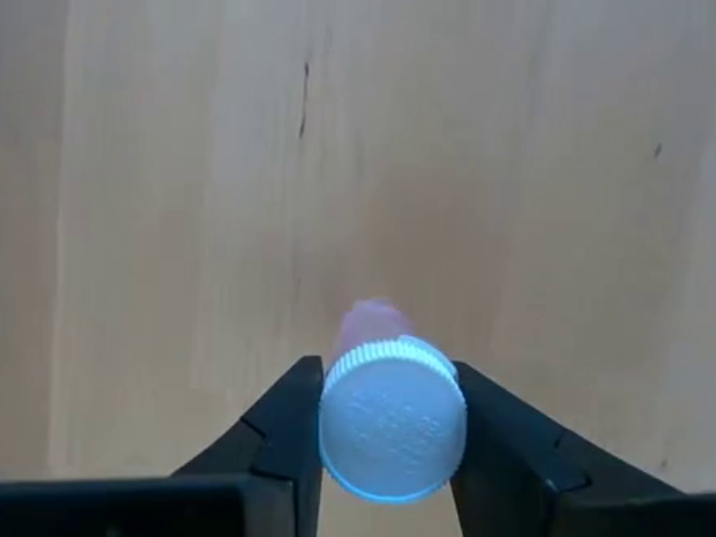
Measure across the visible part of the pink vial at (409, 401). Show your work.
Real size ~ 2.3 cm
Edge pixels: (320, 401), (464, 401)
Size in the image = 464 - 320 = 144 px
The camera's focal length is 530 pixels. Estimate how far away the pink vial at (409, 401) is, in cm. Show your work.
Distance = focal length * real size / size in the image = 530 * 2.3 / 144 = 8.5 cm
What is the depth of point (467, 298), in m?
0.158
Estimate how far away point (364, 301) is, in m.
0.160
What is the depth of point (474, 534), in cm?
8.3
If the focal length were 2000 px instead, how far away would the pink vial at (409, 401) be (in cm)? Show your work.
Distance = focal length * real size / size in the image = 2000 * 2.3 / 144 = 31.9 cm
